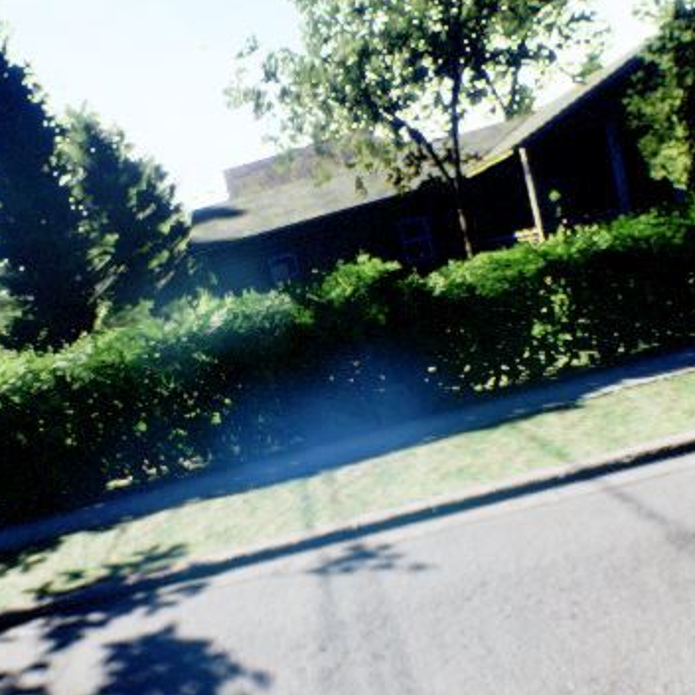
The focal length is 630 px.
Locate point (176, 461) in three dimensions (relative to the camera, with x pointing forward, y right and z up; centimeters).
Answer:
(927, -263, -172)

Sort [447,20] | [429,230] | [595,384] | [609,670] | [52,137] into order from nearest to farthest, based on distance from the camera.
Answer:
[609,670], [595,384], [447,20], [52,137], [429,230]

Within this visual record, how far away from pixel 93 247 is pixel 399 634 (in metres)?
14.2

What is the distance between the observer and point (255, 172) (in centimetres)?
4687

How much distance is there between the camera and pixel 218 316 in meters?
9.38

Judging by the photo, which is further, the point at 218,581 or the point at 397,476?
the point at 397,476

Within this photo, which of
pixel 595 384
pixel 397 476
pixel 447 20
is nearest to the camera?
pixel 397 476

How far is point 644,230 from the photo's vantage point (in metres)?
10.1

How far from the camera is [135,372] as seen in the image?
9143 millimetres

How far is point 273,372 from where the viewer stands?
930cm

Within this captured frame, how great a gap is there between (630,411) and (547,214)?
29264 mm

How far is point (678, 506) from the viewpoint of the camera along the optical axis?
5.55m

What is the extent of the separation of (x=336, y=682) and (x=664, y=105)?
15067 mm

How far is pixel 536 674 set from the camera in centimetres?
384

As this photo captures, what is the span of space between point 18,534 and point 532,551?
7118 millimetres

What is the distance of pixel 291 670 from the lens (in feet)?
14.1

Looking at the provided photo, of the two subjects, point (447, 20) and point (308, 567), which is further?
point (447, 20)

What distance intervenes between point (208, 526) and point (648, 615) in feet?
15.0

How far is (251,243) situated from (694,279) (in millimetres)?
16210

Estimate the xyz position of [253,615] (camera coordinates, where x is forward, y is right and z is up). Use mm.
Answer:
(5158, -808, -2240)

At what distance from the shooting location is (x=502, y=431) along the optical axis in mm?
8136

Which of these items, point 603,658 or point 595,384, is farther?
point 595,384

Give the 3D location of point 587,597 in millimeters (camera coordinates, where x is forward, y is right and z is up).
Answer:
(4513, 1584, -1700)
